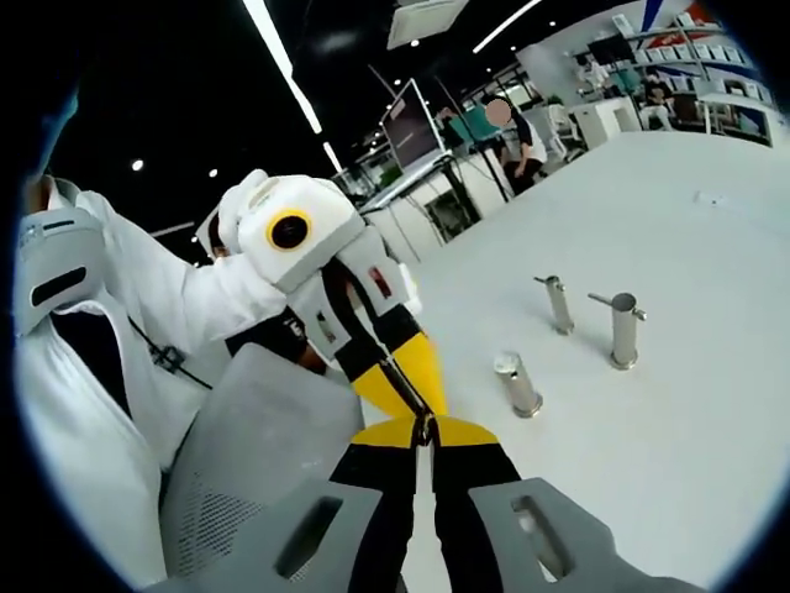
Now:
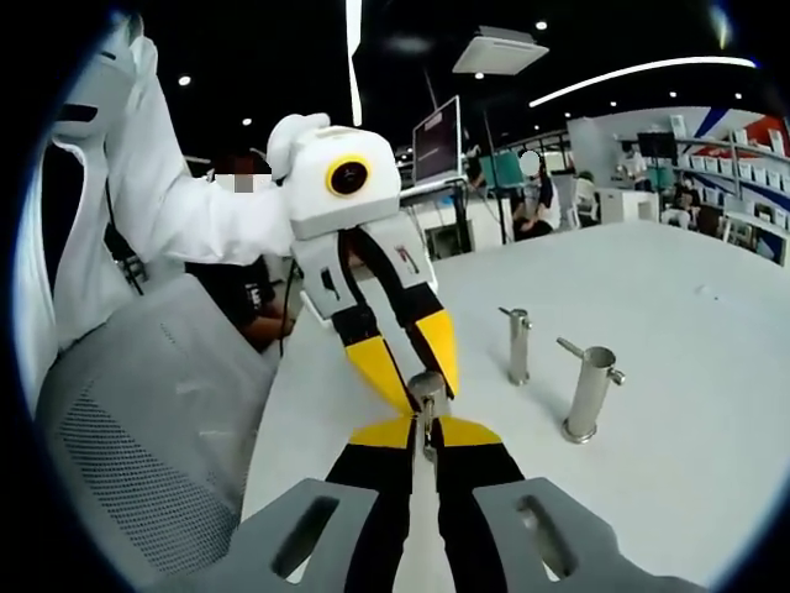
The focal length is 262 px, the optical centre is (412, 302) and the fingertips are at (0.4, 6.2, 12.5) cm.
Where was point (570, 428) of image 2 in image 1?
[617, 358]
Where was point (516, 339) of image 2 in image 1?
[555, 300]
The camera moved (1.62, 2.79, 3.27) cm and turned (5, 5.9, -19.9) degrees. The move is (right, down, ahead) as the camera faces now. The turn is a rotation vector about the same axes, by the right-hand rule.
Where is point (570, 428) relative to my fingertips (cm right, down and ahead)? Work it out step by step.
Match in image 1: (617, 358)
Lens distortion: too large to triangulate
Estimated depth ≈ 13.2 cm
Right of the camera ≈ 10.2 cm
Down from the camera ≈ 8.1 cm
Offset = (right, down, depth) − fingertips = (10.2, 8.1, 13.2) − (0.4, 6.2, 12.5) = (9.8, 1.9, 0.7) cm
Between the fingers? no
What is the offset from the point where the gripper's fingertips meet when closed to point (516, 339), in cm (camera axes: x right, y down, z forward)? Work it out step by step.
Match in image 1: (555, 300)
Lens distortion: too large to triangulate
Estimated depth ≈ 17.9 cm
Right of the camera ≈ 7.5 cm
Down from the camera ≈ 2.7 cm
Offset = (right, down, depth) − fingertips = (7.5, 2.7, 17.9) − (0.4, 6.2, 12.5) = (7.1, -3.5, 5.4) cm
Between the fingers? no
